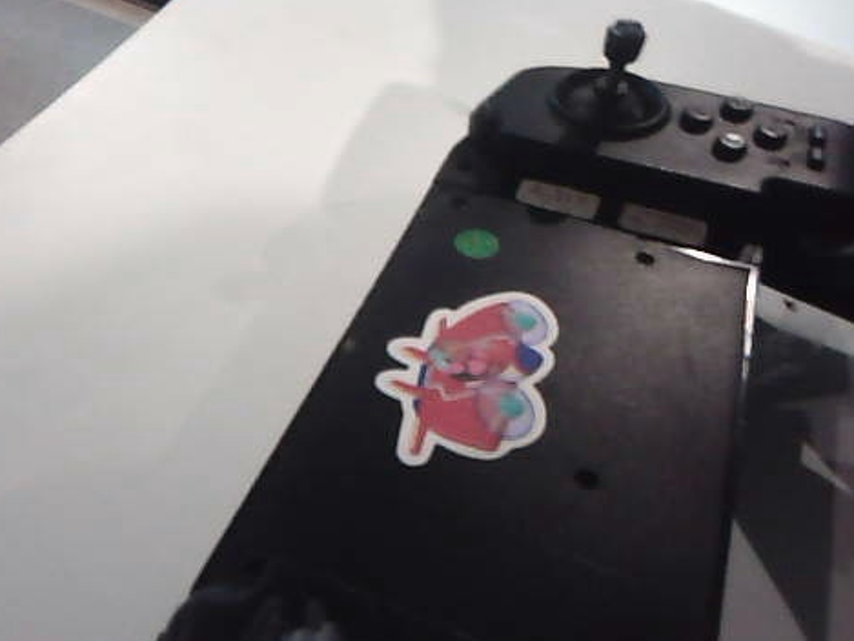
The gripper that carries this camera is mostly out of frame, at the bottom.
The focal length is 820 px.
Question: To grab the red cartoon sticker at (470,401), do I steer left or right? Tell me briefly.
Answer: My answer: right.

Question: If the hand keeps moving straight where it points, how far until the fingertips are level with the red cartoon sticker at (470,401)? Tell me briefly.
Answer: Close to 6.7 centimetres.

